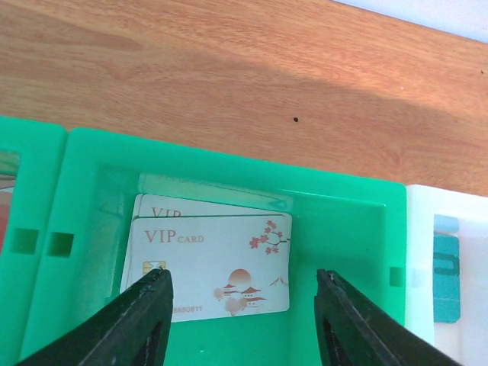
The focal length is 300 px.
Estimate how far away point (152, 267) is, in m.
0.156
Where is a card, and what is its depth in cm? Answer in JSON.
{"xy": [226, 262], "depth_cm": 16.6}
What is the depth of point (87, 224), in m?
0.088
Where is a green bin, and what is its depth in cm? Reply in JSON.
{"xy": [349, 219], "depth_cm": 12.8}
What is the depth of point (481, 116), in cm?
23.1
